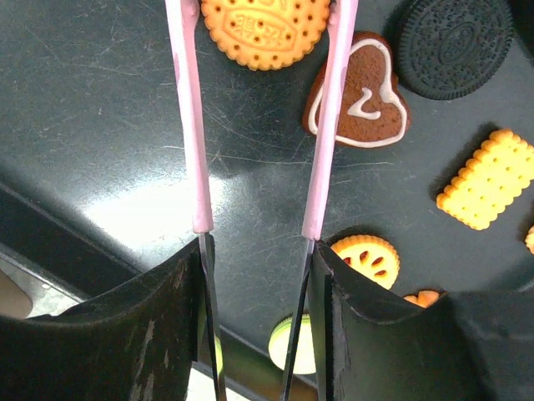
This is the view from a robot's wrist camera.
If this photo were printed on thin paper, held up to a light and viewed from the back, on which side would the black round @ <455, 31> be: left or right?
left
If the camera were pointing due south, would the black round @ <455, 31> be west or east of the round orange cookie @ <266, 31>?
west
